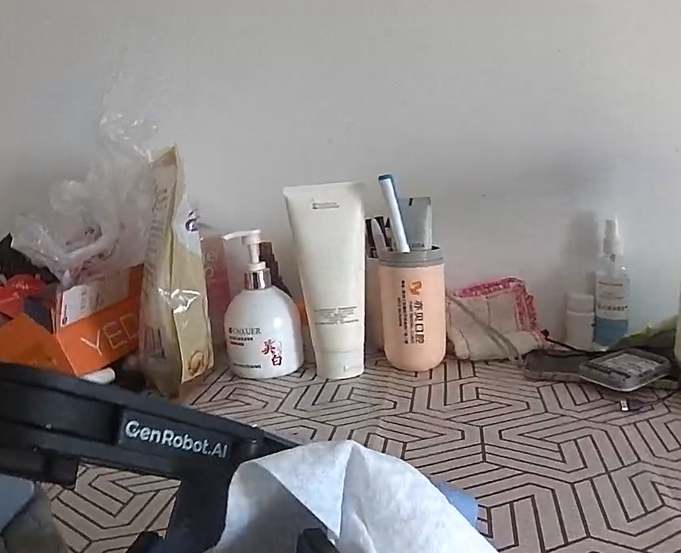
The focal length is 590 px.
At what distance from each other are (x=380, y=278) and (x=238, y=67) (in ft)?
0.98

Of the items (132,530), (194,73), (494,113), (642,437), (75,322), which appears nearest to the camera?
(132,530)

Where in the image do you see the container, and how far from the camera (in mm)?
(414, 312), 554 mm

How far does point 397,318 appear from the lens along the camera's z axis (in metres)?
0.56

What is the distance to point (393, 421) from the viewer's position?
1.503 ft

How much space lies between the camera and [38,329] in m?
0.52

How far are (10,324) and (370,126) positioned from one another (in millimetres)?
426

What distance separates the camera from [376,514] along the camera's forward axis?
0.14 m

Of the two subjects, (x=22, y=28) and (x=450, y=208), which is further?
(x=22, y=28)

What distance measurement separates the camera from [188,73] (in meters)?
0.68

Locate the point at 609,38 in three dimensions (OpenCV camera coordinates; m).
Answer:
(0.301, -0.274, 0.583)

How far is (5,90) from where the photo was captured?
72.6 cm

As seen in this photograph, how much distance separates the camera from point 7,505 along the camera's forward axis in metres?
0.15

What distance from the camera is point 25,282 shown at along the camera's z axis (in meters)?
0.61

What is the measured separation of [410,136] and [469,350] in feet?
0.77

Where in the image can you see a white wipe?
[364,519]

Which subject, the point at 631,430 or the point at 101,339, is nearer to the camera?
the point at 631,430

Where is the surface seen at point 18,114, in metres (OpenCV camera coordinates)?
(-0.423, -0.245, 0.727)

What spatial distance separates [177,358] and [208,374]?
3.89 inches
